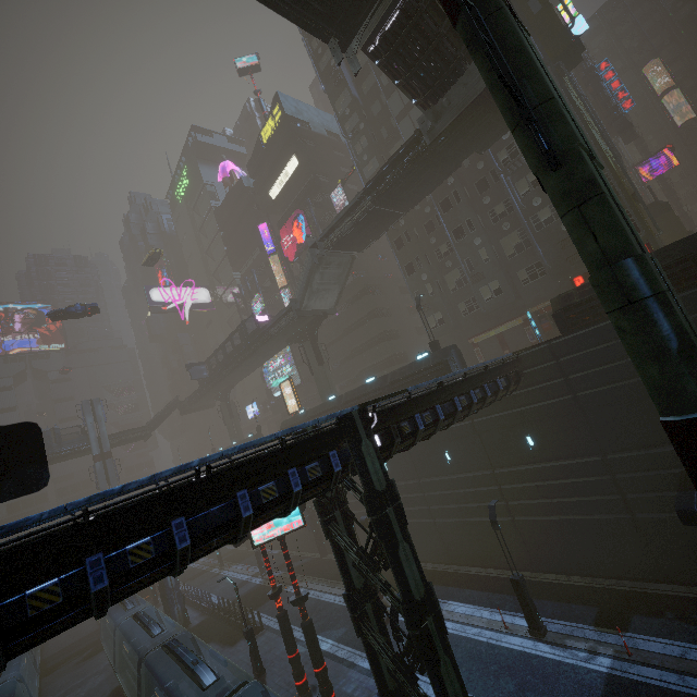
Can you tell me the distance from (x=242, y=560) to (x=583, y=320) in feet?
150

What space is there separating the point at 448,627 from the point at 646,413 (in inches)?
571

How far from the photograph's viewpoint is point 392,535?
9820 millimetres

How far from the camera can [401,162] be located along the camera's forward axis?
23.9m

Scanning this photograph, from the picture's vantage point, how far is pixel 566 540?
18.8 metres

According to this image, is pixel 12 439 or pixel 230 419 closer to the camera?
pixel 12 439

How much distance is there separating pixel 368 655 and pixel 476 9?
16.3m

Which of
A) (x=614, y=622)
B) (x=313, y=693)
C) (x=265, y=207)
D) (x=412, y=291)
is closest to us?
(x=614, y=622)

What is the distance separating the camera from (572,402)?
693 inches

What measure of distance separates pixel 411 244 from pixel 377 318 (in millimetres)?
9750

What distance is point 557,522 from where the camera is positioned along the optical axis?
1886cm

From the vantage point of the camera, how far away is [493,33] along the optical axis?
616 centimetres

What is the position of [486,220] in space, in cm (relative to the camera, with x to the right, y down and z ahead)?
(1215, -1129, 3073)

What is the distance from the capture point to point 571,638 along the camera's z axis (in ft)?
48.6

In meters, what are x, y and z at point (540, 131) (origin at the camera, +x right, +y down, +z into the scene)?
(3.12, -3.52, 5.65)

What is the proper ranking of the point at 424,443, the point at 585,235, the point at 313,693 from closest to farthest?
the point at 585,235, the point at 313,693, the point at 424,443

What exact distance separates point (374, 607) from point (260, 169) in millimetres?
58712

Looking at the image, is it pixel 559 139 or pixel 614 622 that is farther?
pixel 614 622

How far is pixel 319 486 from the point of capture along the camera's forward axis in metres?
9.28

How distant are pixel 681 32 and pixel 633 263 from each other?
80.3 m

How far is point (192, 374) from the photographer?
50094 millimetres

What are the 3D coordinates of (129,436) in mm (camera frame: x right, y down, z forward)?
(-33452, 13364, 53125)
